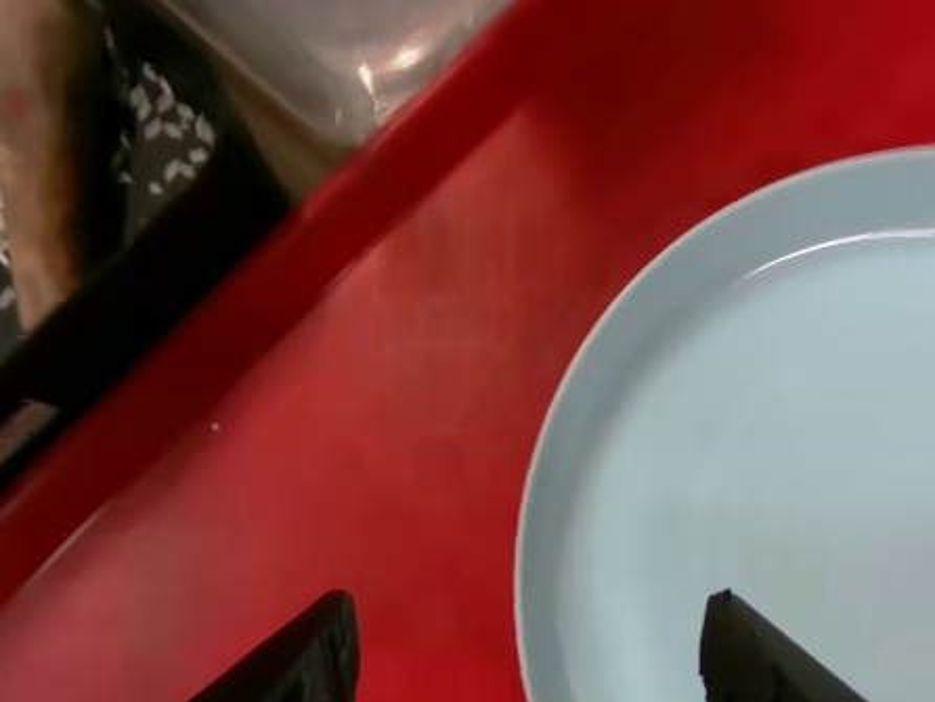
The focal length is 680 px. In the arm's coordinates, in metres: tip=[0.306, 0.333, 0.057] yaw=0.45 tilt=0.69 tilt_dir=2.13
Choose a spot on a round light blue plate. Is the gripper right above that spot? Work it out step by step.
Round light blue plate: at (873, 422)
Going straight down, the gripper lands at: (556, 597)
Gap right in the image ≈ 0.075 m
Gap up in the image ≈ 0.039 m
Image right, in the arm's axes = (cos(yaw), sin(yaw)) = (cos(0.45), sin(0.45)) = (0.900, 0.435)
Image up, in the arm's axes = (-sin(yaw), cos(yaw)) = (-0.435, 0.900)
Move = gap right · image right + gap up · image up = 0.075 · (0.900, 0.435) + 0.039 · (-0.435, 0.900) = (0.051, 0.068) m
Target = tip + move = (0.306, 0.333) + (0.051, 0.068) = (0.357, 0.401) m
Distance to move = √(0.051² + 0.068²) = 0.085 m
Lined up (within 0.02 m)? 0.085 ≥ 0.02, so no
